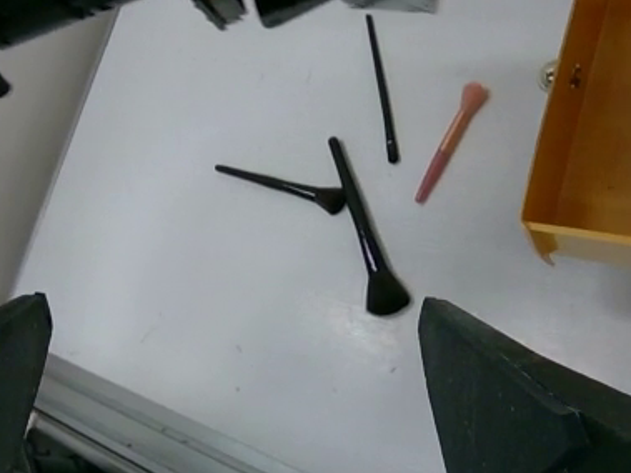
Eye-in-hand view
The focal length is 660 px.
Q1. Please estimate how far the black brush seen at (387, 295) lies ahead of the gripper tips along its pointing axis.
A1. Approx. 9.5 inches.

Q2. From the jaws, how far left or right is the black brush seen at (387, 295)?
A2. 4.6 inches right.

